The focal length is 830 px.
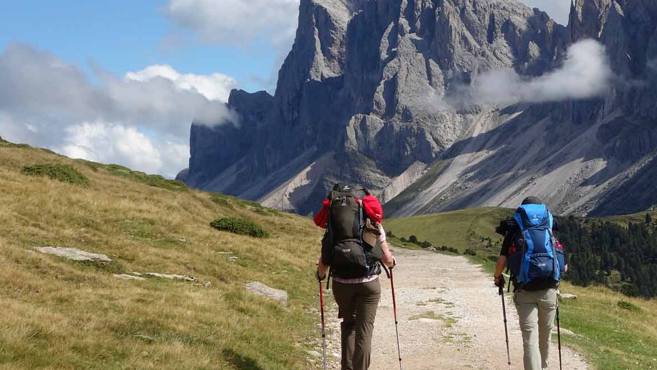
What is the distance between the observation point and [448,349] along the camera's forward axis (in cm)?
2138

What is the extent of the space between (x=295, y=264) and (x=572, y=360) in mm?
16797

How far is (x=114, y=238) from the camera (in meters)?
29.7

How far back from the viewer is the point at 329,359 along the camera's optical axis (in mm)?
19983

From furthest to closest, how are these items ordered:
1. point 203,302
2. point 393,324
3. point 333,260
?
point 393,324 > point 203,302 > point 333,260

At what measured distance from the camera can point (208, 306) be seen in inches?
843

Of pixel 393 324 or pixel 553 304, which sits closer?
pixel 553 304

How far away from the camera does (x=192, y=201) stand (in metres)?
52.3

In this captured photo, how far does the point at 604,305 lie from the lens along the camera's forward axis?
3434 centimetres

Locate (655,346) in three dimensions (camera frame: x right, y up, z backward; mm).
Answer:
(10260, -5113, -25278)

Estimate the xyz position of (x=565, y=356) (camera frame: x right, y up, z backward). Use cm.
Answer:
(599, -434, -2064)

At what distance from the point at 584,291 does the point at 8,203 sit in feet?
87.3

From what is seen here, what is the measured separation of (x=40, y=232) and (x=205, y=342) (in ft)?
39.1

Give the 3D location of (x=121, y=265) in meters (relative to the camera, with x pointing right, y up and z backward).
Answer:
(-5.99, -2.35, -25.73)

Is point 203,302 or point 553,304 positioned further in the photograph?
point 203,302

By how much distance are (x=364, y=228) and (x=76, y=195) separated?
23.4m

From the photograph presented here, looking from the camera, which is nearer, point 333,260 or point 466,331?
point 333,260

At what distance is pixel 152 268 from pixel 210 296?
4.42 meters

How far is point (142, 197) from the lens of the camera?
152ft

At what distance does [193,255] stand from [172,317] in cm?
1121

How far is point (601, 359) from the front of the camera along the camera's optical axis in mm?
20733

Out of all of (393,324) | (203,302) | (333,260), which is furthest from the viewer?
(393,324)

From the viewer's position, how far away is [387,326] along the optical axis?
24518 mm
